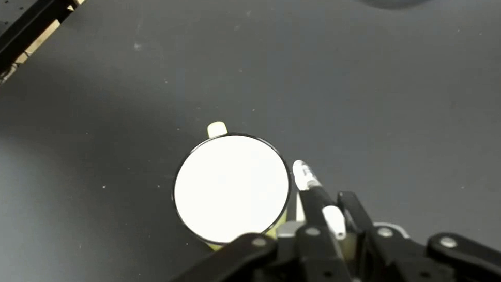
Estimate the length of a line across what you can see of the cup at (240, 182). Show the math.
Physical size: about 9.3 cm
Edges: (200, 238), (269, 143)
Size in pixels = sqrt((269 - 200)^2 + (238 - 143)^2) = 117 px
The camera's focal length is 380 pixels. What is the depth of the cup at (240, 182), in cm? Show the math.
Distance = focal length * physical size / size in pixels = 380 * 9.3 / 117 = 30.2 cm
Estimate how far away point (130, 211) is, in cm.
38.9
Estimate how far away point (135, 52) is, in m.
0.477
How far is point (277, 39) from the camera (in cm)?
47.0
